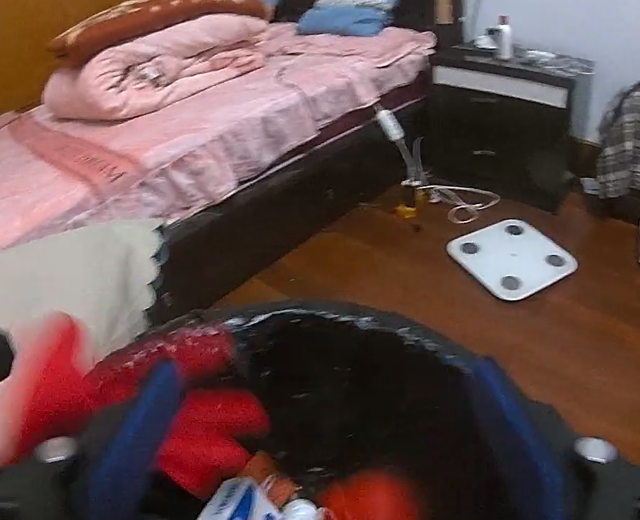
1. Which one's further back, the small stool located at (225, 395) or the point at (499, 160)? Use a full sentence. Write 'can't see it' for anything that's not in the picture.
can't see it
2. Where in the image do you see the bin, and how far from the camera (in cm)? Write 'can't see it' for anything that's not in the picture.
(385, 412), 31.3 cm
